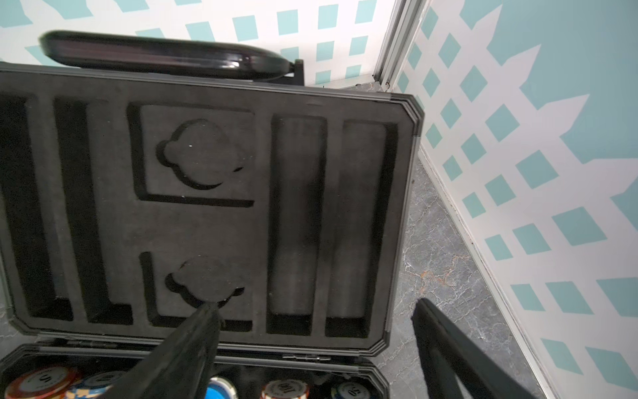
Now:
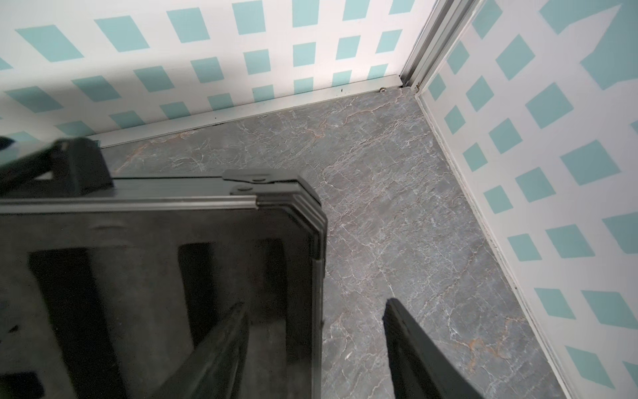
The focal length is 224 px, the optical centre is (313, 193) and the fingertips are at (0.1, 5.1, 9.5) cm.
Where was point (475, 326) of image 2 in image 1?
[426, 261]
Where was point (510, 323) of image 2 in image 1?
[456, 259]
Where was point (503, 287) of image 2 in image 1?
[452, 232]
